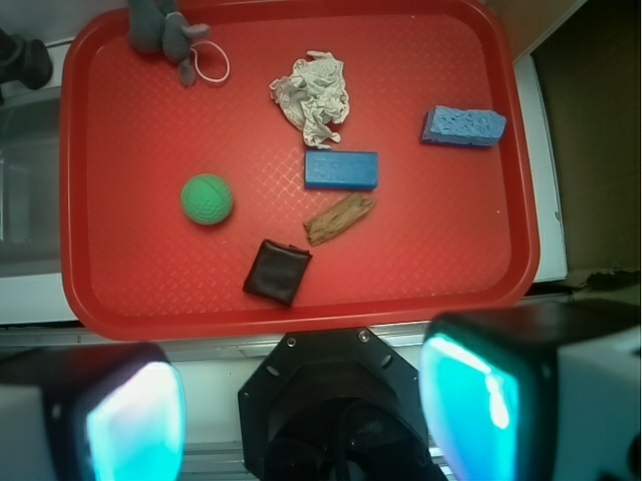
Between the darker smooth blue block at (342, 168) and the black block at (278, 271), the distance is 10 cm.
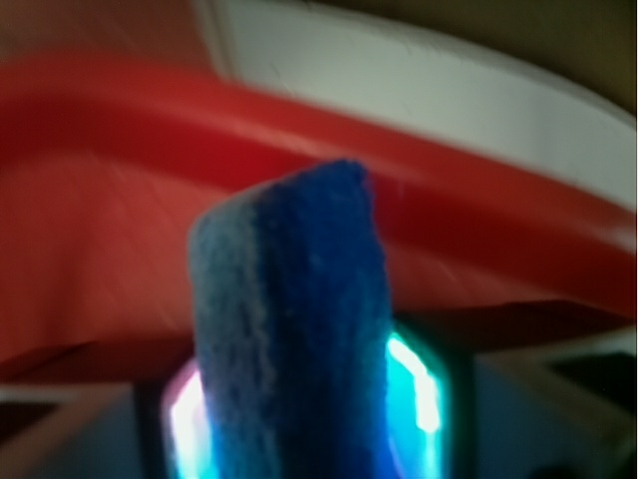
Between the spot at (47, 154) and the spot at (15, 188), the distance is 1 cm.
